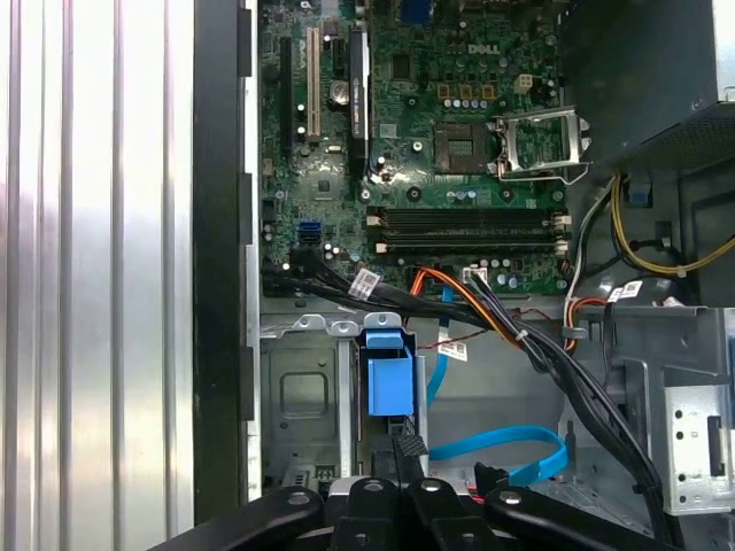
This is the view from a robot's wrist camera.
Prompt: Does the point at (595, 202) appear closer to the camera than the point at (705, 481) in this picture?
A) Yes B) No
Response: B

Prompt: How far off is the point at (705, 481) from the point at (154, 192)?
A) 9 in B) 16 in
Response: B

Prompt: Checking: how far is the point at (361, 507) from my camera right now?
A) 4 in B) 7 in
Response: A

